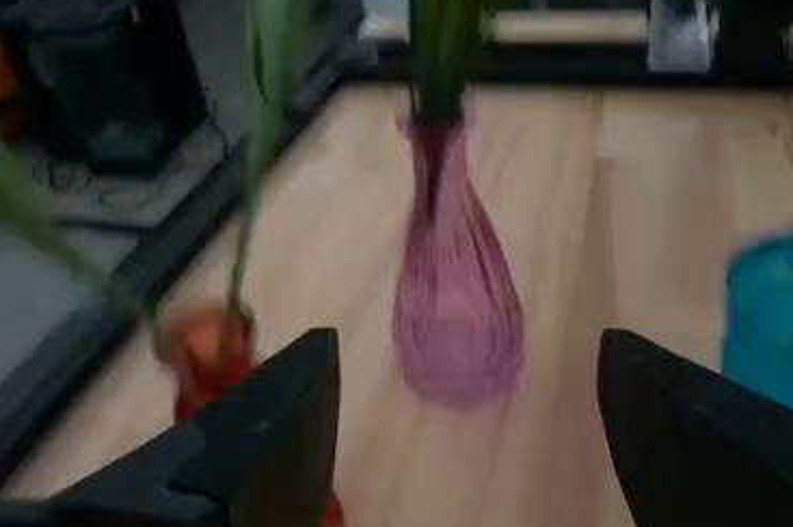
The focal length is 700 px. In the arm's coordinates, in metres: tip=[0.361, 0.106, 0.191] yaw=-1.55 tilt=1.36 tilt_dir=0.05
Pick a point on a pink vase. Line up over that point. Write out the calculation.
Pink vase: at (457, 290)
Spot straight below the gripper: below the picture
Offset right in the picture ≈ -0.005 m
Offset up in the picture ≈ 0.184 m
Picture right, in the arm's axes = (cos(yaw), sin(yaw)) = (cos(-1.55), sin(-1.55)) = (0.021, -1.000)
Picture up, in the arm's axes = (-sin(yaw), cos(yaw)) = (1.000, 0.021)
Move = offset right × picture right + offset up × picture up = -0.005 × (0.021, -1.000) + 0.184 × (1.000, 0.021) = (0.184, 0.009) m
New position = tip + move = (0.361, 0.106) + (0.184, 0.009) = (0.545, 0.115) m
Length of the move = √(0.184² + 0.009²) = 0.184 m
Already lined up (within 0.02 m)? 0.184 ≥ 0.02, so no
